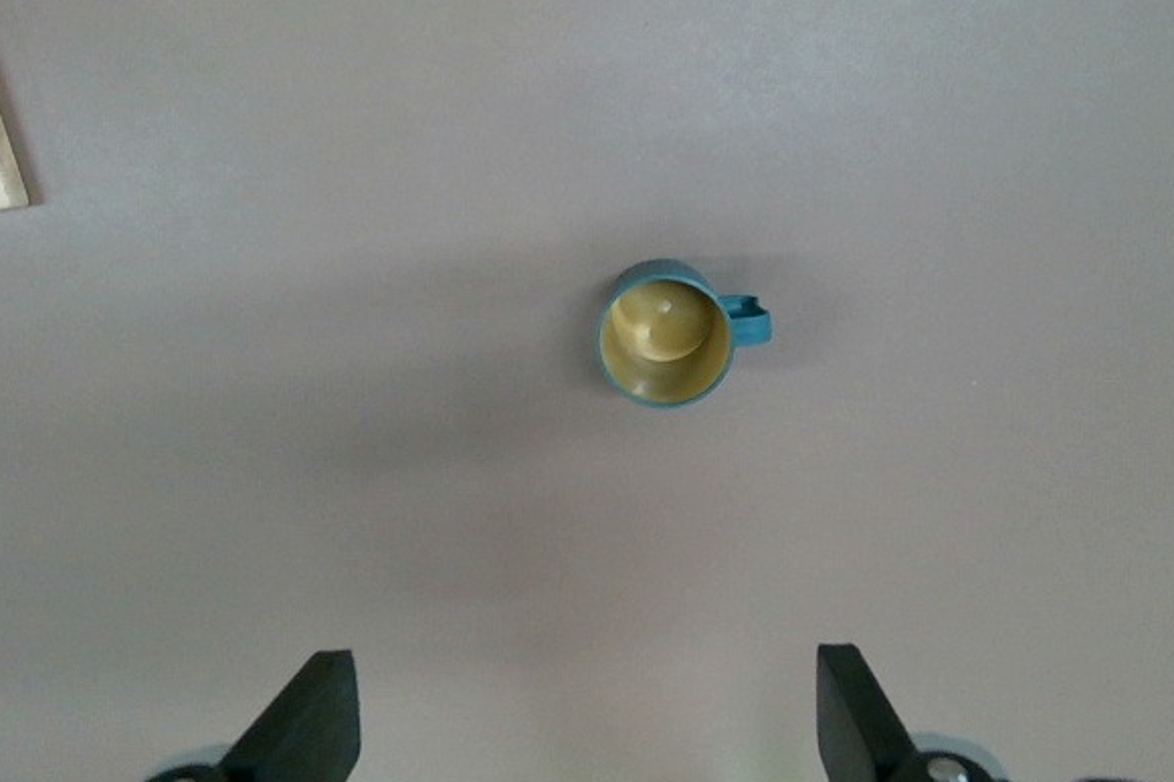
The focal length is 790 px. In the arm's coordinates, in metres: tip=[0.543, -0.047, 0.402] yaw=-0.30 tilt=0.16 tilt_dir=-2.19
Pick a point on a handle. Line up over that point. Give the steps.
Handle: at (748, 318)
Where the gripper would land: (645, 317)
Offset right in the image ≈ 0.064 m
Offset up in the image ≈ 0.010 m
Image right, in the arm's axes = (cos(yaw), sin(yaw)) = (cos(-0.30), sin(-0.30)) = (0.955, -0.296)
Image up, in the arm's axes = (-sin(yaw), cos(yaw)) = (0.296, 0.955)
Move = offset right × image right + offset up × image up = 0.064 × (0.955, -0.296) + 0.010 × (0.296, 0.955) = (0.064, -0.009) m
Target = tip + move = (0.543, -0.047) + (0.064, -0.009) = (0.607, -0.056) m
Distance to move = √(0.064² + (-0.009)²) = 0.065 m
Lined up already (within 0.02 m)? 0.065 ≥ 0.02, so no
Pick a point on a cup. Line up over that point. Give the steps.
Cup: at (671, 334)
Where the gripper would land: (645, 317)
Offset right in the image ≈ 0.017 m
Offset up in the image ≈ -0.011 m
Image right, in the arm's axes = (cos(yaw), sin(yaw)) = (cos(-0.30), sin(-0.30)) = (0.955, -0.296)
Image up, in the arm's axes = (-sin(yaw), cos(yaw)) = (0.296, 0.955)
Move = offset right × image right + offset up × image up = 0.017 × (0.955, -0.296) + (-0.011) × (0.296, 0.955) = (0.013, -0.016) m
Target = tip + move = (0.543, -0.047) + (0.013, -0.016) = (0.556, -0.063) m
Distance to move = √(0.013² + (-0.016)²) = 0.021 m
Lined up already (within 0.02 m)? 0.021 ≥ 0.02, so no
